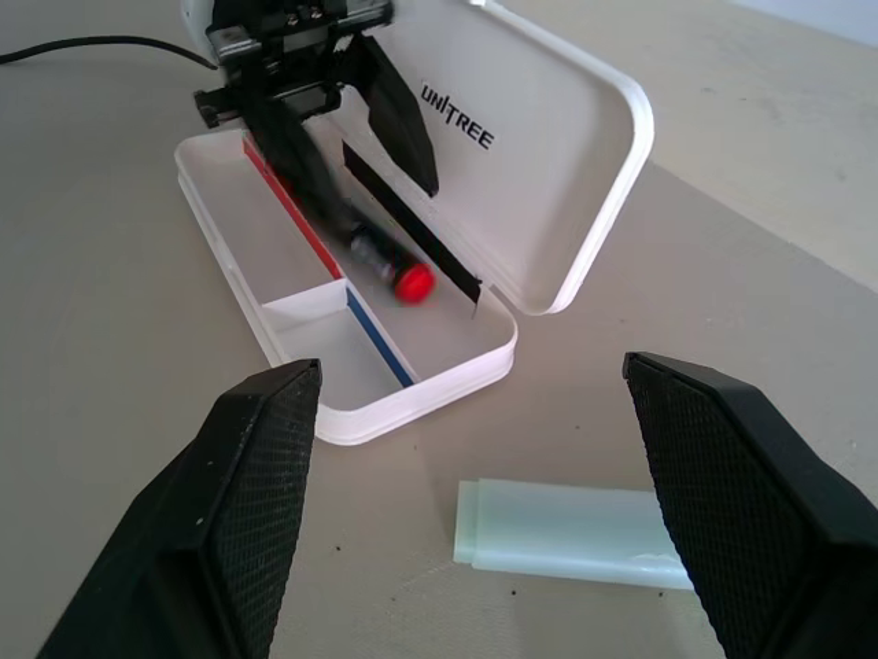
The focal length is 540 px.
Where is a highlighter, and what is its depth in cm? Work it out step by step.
Position in the image: (410, 282)
Edges: (351, 231), (429, 296)
Span in the image = √((429 - 351)² + (296 - 231)²) = 102 px
True span ≈ 4.3 cm
Depth = focal length × true span / span in the image = 540 × 4.3 / 102 = 22.8 cm
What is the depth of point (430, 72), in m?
0.215
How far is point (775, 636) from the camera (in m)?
0.062
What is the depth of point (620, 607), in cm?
14.8
